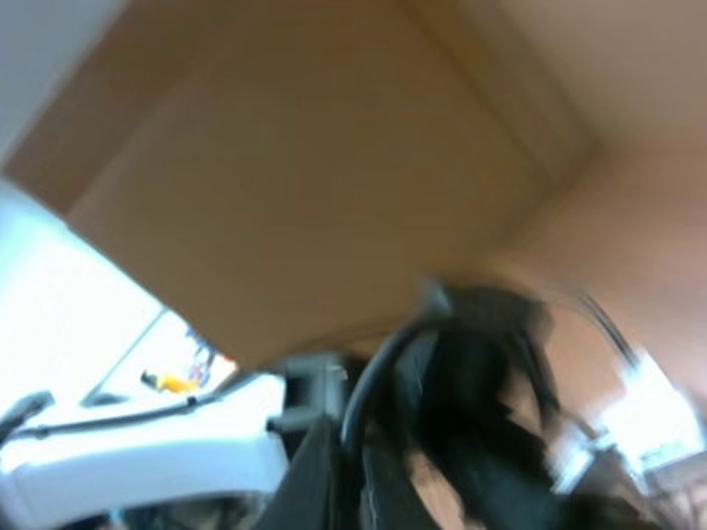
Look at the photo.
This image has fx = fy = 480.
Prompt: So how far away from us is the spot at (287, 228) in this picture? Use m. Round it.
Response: 0.87

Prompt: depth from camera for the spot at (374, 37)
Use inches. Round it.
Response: 31

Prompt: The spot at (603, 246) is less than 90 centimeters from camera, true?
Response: yes

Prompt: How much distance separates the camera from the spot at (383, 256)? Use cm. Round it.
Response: 90

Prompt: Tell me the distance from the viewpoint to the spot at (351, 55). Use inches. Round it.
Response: 31

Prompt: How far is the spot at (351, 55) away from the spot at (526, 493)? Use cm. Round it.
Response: 73

